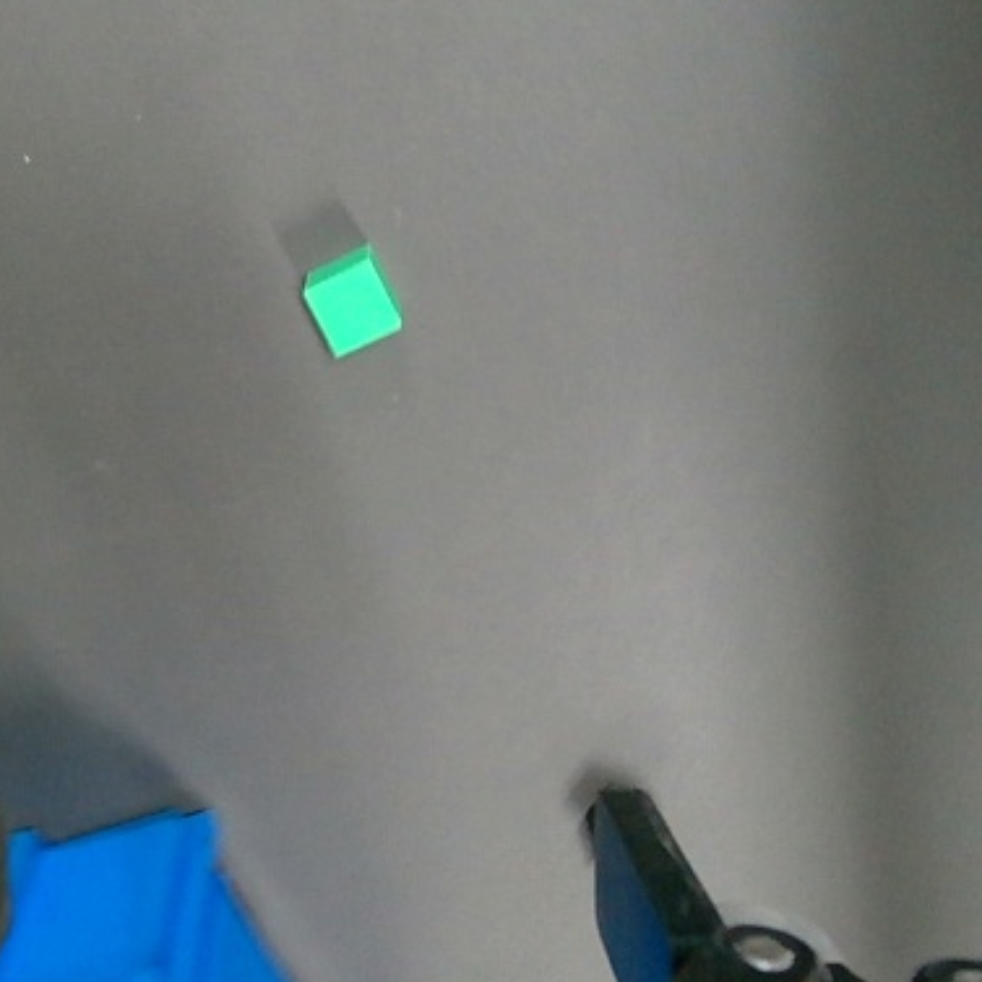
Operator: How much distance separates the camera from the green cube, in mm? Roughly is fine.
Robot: It's 476 mm away.
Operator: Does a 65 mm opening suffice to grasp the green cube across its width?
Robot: Yes.
